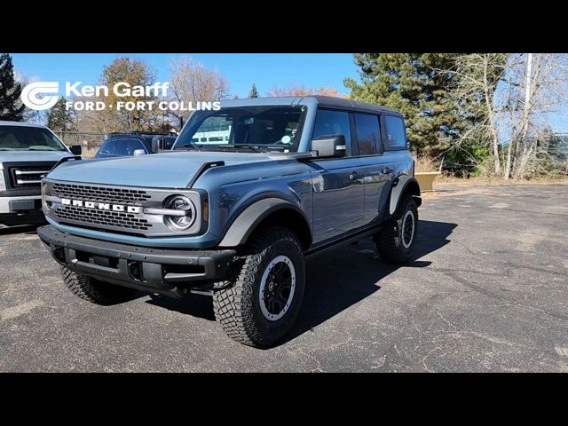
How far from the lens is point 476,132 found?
2081cm

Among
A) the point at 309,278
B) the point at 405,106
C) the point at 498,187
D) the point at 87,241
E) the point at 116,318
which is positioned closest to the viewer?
the point at 87,241

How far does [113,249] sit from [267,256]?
42.6 inches

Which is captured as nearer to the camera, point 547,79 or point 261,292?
point 261,292

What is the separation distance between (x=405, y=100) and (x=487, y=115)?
407 centimetres

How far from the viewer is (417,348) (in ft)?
10.6

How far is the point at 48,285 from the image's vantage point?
14.9 ft

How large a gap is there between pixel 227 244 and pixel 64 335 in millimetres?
1696

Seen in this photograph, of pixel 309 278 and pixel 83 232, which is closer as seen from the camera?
pixel 83 232

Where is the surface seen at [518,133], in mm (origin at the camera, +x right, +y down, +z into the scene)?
(11567, -3914, 20375)

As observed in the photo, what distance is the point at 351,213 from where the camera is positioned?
14.5ft

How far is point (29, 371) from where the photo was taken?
2.81 meters

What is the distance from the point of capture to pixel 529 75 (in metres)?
19.4

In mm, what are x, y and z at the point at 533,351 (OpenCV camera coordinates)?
(1926, 1071, 3188)

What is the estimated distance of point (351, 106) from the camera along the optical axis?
15.4 feet

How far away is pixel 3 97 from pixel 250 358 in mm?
39301

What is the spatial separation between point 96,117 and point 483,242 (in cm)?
3245

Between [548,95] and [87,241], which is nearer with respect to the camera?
[87,241]

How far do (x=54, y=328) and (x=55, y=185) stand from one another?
1212 mm

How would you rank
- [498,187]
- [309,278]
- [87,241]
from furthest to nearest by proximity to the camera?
[498,187]
[309,278]
[87,241]

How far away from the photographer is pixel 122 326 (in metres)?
3.54

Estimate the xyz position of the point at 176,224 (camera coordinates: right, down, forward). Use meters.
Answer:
(-0.72, 0.07, 2.76)

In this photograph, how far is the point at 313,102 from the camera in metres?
4.02
